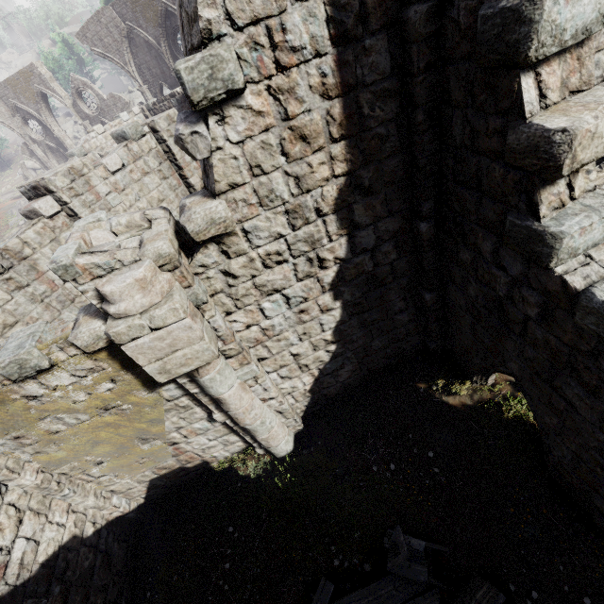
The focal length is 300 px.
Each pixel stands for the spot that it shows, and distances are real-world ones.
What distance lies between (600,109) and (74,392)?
782cm

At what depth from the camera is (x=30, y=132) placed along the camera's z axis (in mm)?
31094

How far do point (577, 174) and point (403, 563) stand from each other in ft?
20.3

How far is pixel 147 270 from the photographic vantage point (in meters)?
3.86

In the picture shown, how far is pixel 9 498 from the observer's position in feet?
18.8

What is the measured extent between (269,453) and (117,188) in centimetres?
880

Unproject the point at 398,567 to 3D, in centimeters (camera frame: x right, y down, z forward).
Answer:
(162, 445, 506)

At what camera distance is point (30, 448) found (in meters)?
5.81

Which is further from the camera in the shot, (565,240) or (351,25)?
(351,25)

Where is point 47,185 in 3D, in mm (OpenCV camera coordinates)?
(-6080, -2786, 7219)

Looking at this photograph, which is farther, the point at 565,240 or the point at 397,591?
the point at 397,591

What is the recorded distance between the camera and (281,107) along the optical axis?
367cm

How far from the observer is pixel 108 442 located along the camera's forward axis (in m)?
6.30

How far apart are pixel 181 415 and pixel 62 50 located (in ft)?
257

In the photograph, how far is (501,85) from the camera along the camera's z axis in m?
3.01

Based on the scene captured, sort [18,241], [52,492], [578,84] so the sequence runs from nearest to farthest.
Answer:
[578,84] < [52,492] < [18,241]

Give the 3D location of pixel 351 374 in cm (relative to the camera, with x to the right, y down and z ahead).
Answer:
(121, 176, 738)

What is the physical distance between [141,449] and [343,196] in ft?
22.4

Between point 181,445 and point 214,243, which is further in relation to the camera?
point 181,445

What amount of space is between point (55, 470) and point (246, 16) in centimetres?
862

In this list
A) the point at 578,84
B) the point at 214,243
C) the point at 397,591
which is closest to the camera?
the point at 578,84

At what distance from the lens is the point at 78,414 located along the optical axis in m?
5.63

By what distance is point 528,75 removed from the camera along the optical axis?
9.25 ft
